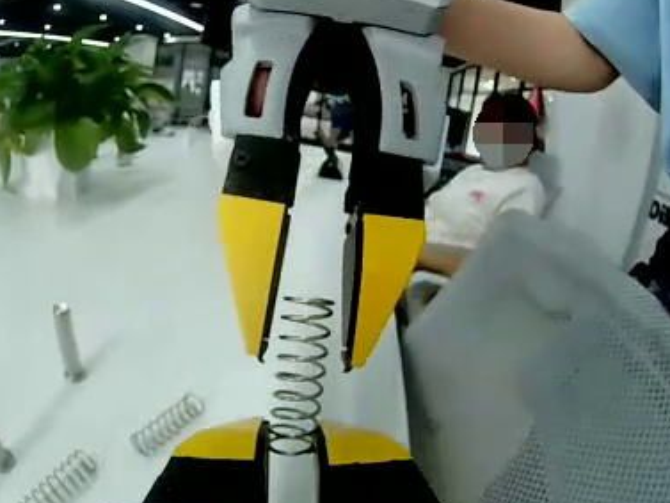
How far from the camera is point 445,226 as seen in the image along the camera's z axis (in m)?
1.01

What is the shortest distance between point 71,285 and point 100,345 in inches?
4.25

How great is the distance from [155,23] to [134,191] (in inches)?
226.25

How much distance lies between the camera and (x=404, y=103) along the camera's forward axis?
0.13 m

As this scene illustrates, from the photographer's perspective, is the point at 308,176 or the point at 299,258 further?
the point at 308,176

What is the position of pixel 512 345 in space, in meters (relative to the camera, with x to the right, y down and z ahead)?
(0.126, 0.064, 0.237)

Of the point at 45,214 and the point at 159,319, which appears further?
the point at 45,214

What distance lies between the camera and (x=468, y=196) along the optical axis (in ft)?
3.23

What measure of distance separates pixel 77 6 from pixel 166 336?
20.263ft

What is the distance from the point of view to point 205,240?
18.50 inches

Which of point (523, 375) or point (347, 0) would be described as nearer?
point (347, 0)

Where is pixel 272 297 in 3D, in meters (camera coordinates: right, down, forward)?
(-0.018, 0.013, 0.105)

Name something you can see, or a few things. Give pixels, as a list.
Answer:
- spring (301, 368)

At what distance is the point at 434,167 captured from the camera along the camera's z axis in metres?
0.12

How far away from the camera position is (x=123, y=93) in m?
0.50

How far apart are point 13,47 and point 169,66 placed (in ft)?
8.89

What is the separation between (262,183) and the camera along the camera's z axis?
0.359 ft

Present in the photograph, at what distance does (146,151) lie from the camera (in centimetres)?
100.8
